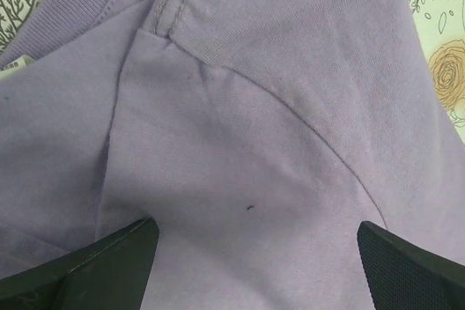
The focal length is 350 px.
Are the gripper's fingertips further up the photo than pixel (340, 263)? yes
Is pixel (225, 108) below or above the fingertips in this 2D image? above
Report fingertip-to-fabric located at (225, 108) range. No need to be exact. 5 cm
